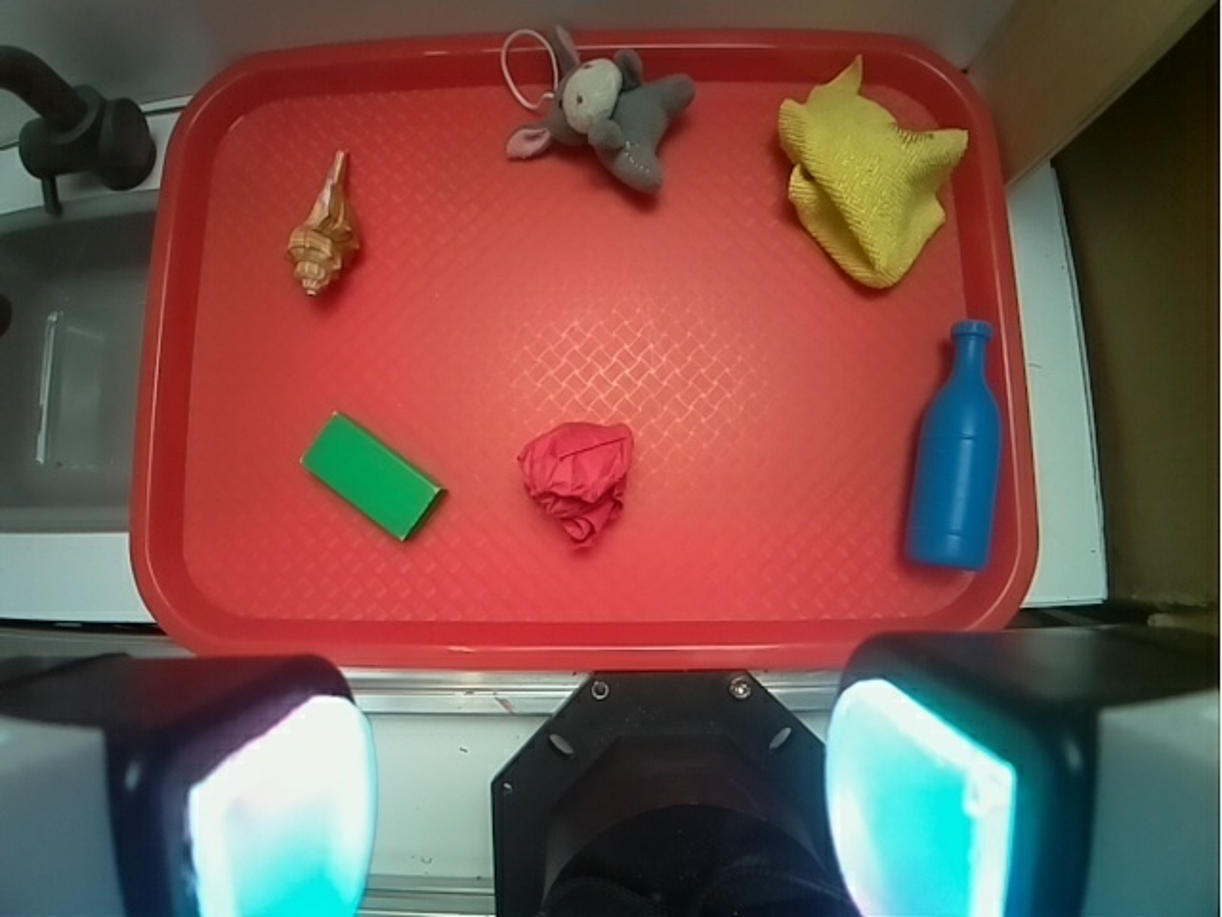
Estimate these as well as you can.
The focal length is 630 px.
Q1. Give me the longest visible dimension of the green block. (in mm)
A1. 63 millimetres

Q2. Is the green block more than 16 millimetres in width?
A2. Yep

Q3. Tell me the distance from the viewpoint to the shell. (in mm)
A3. 284 millimetres

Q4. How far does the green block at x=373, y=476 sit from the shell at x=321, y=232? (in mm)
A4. 115 millimetres

